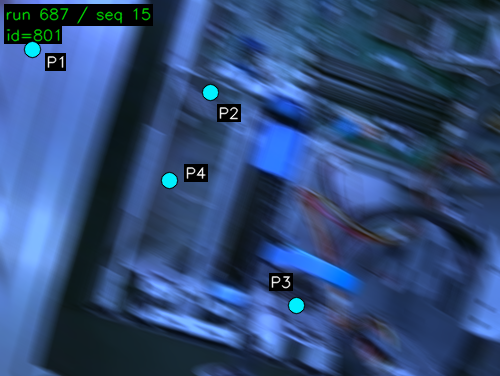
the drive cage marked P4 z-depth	359mm.
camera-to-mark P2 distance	239mm.
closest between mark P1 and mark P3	Mark P3.
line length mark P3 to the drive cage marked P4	161mm.
